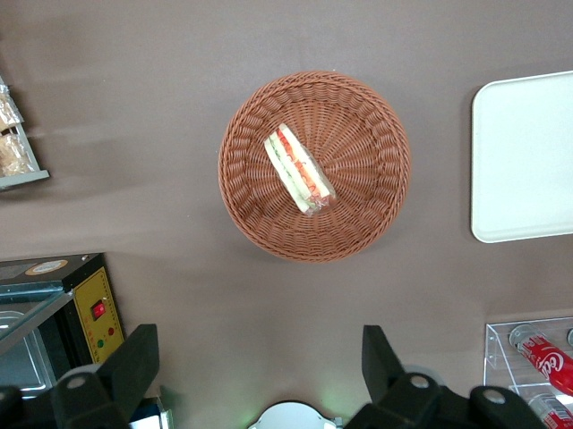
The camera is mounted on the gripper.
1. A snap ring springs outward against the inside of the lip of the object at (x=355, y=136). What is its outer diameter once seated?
275 mm
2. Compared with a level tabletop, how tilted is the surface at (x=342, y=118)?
4 deg
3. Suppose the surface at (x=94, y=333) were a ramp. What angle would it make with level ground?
90 deg
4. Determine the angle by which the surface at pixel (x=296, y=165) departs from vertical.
49 deg
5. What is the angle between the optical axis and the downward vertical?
15 deg
